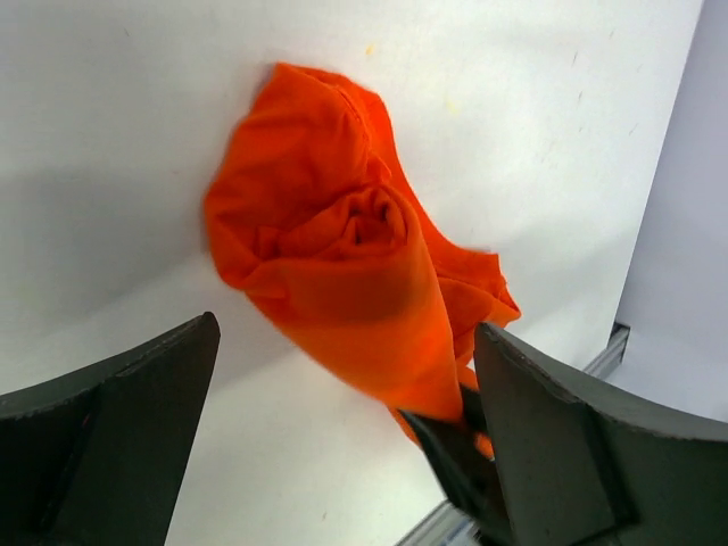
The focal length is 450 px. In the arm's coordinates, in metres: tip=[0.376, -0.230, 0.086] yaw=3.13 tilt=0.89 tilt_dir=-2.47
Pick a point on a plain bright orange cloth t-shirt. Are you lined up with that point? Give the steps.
Plain bright orange cloth t-shirt: pixel (341, 262)
Where the gripper would land if lowered vertically: (273, 290)
Offset right in the image ≈ 0.020 m
Offset up in the image ≈ 0.013 m
Image right, in the arm's axes = (cos(yaw), sin(yaw)) = (cos(3.13), sin(3.13)) = (-1.000, 0.012)
Image up, in the arm's axes = (-sin(yaw), cos(yaw)) = (-0.012, -1.000)
Move = offset right · image right + offset up · image up = 0.020 · (-1.000, 0.012) + 0.013 · (-0.012, -1.000) = (-0.020, -0.013) m
Target = tip + move = (0.376, -0.230) + (-0.020, -0.013) = (0.356, -0.243) m
Length of the move = √((-0.020)² + (-0.013)²) = 0.024 m
Lined up (within 0.02 m)? 0.024 ≥ 0.02, so no
